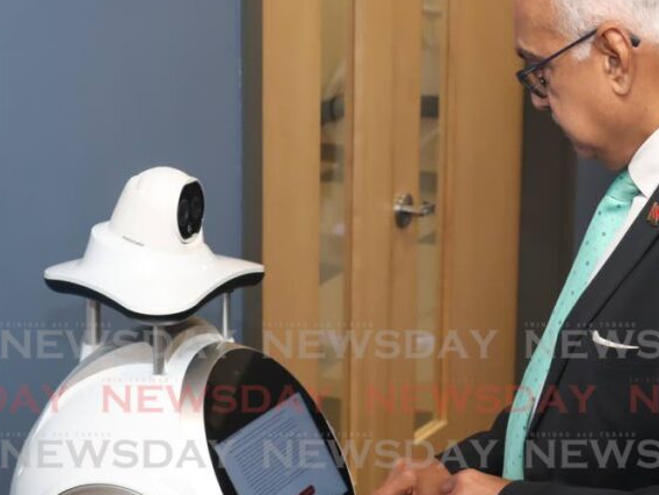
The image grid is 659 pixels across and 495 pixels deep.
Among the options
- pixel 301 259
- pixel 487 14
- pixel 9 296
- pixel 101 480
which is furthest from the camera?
pixel 487 14

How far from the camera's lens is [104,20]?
222cm

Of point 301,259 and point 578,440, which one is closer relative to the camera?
point 578,440

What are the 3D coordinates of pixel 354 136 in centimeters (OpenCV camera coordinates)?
(6, -24, 307)

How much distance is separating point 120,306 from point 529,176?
256 cm

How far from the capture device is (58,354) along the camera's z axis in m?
2.16

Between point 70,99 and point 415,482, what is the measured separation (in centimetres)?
85

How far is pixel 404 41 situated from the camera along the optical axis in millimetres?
3231

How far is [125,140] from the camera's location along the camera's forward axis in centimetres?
228

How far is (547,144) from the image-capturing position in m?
3.94

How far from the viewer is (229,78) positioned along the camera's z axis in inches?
101

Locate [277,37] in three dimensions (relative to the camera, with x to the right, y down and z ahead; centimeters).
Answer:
(-10, -40, 269)

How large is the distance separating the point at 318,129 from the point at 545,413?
148 cm

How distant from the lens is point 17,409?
210cm

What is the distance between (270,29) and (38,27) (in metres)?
0.68

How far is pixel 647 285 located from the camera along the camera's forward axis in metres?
1.42

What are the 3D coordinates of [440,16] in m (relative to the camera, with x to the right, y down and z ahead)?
(0.28, -0.57, 3.46)

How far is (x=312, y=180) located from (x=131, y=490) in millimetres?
1500

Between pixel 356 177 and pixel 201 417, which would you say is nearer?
pixel 201 417

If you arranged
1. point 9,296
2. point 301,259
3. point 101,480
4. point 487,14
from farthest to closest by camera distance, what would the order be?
point 487,14 → point 301,259 → point 9,296 → point 101,480

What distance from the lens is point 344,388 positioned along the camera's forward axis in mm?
3207

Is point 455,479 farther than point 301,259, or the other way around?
point 301,259

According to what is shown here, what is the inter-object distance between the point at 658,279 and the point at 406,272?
194 cm
